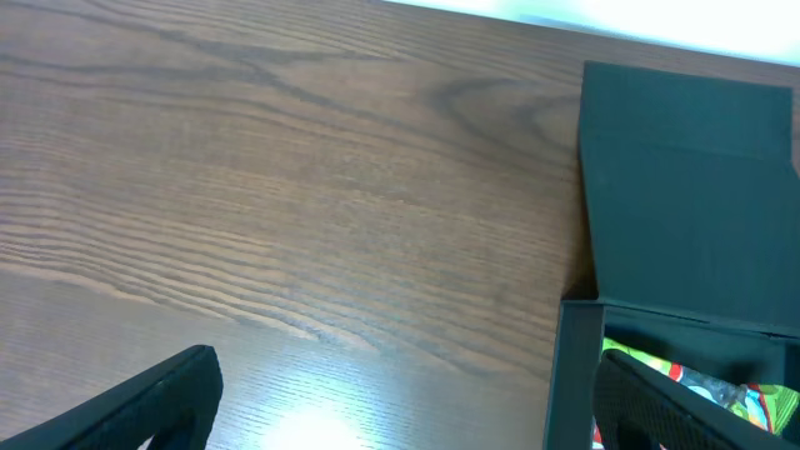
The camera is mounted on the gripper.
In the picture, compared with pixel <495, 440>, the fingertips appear higher.
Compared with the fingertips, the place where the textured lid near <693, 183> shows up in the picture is higher.
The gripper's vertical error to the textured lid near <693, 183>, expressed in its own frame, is 5.3 cm down.
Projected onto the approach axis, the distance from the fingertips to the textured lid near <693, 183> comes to 27.3 cm.
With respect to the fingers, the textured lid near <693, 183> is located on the right.
